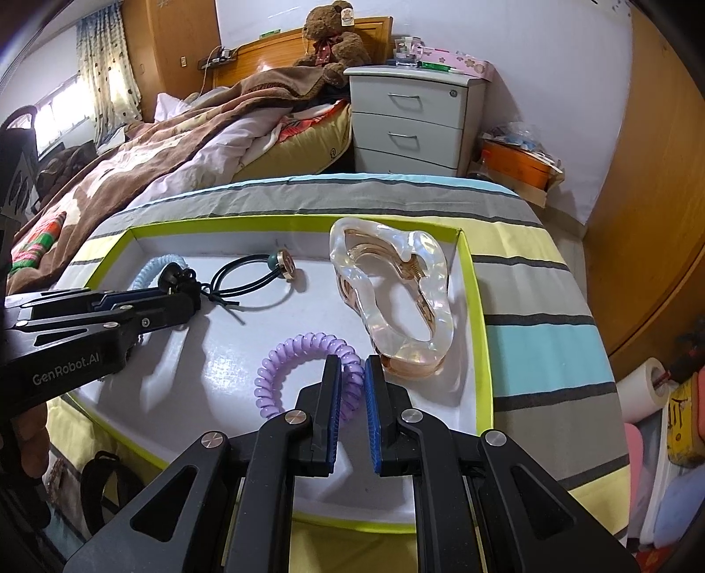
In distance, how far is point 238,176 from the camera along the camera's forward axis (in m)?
0.613

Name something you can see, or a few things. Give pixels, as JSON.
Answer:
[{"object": "purple spiral hair tie", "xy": [304, 365]}]

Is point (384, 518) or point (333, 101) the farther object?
point (333, 101)

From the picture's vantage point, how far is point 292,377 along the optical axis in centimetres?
12.9

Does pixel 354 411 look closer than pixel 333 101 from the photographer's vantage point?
Yes

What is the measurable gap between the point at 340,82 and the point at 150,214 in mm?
838

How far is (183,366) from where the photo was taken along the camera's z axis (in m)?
0.133

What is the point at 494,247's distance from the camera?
183 millimetres

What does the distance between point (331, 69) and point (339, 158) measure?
35.7 cm

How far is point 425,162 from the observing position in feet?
2.582

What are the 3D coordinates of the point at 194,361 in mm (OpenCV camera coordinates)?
(-90, 37, 135)

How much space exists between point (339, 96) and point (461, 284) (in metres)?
0.995

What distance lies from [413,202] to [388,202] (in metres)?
0.022

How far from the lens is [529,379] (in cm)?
11.9

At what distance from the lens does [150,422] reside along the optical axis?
4.32 inches

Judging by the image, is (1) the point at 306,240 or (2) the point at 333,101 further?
(2) the point at 333,101

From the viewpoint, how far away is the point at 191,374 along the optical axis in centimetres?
13.0

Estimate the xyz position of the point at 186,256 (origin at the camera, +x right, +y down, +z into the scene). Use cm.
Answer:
(-13.5, -3.2, 19.3)
